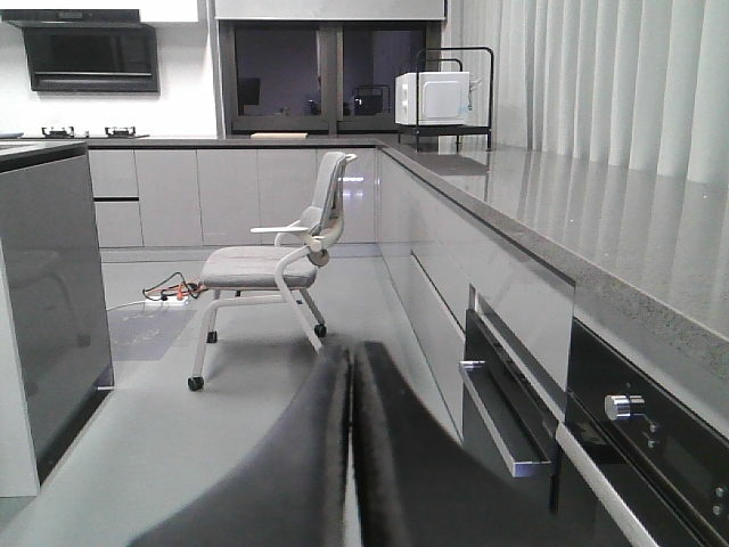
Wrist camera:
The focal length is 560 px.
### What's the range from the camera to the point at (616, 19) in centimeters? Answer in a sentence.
The z-distance from the camera to the point at (616, 19) is 187 centimeters.

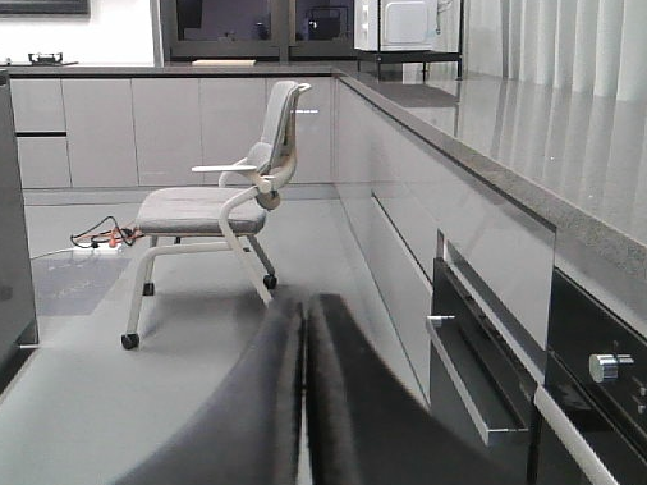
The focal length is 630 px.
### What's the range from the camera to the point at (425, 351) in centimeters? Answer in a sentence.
The z-distance from the camera to the point at (425, 351) is 169 centimeters.

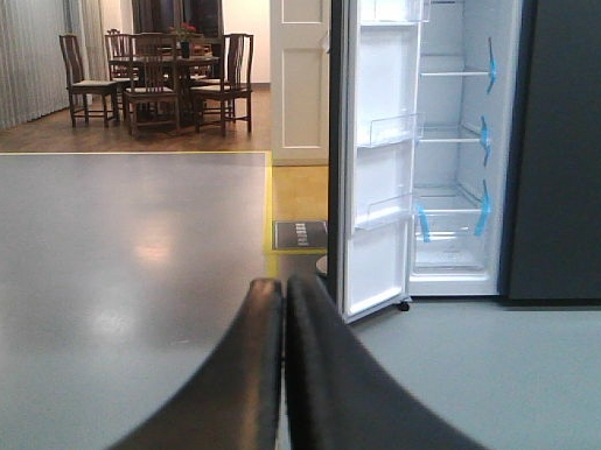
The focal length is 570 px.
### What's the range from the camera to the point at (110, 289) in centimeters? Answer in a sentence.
The z-distance from the camera to the point at (110, 289) is 235 centimeters.

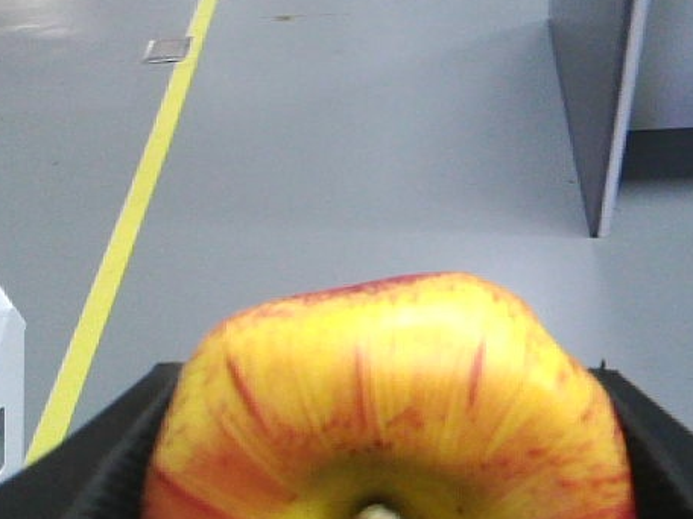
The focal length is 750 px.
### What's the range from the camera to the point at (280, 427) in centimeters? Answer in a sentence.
The z-distance from the camera to the point at (280, 427) is 9 centimeters.

